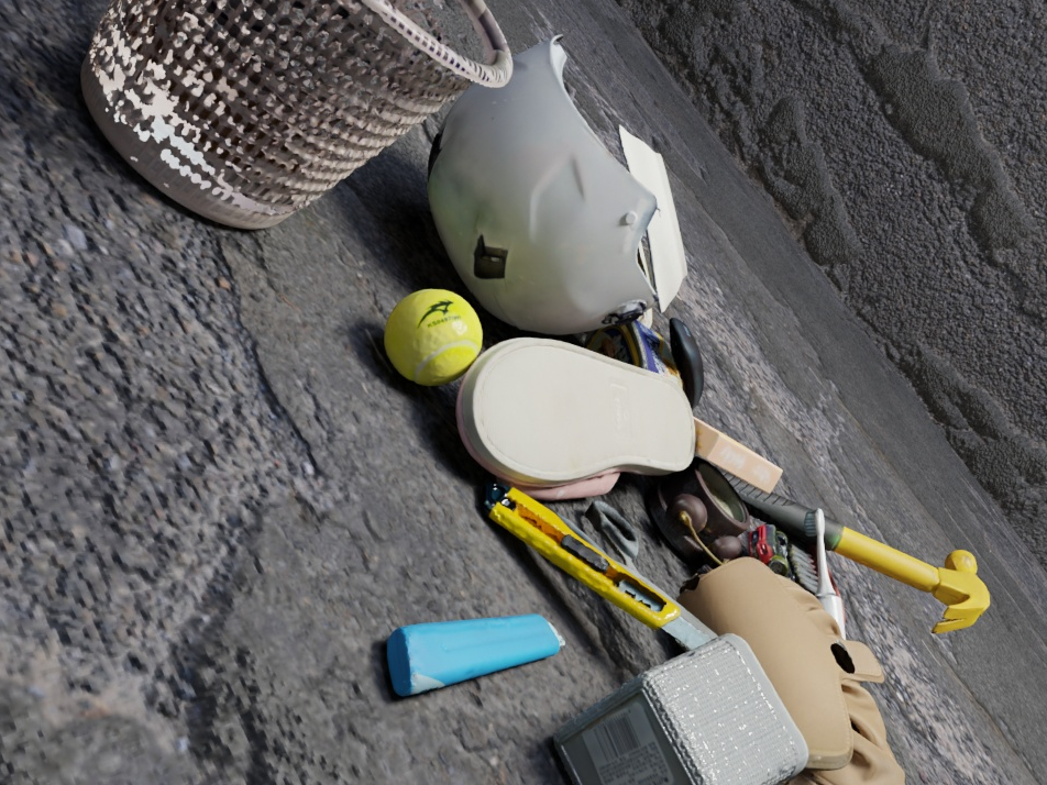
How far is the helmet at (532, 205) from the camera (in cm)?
83.2
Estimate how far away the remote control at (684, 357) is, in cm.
94.9
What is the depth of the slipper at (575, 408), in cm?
76.0
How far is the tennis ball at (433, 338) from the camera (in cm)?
67.8
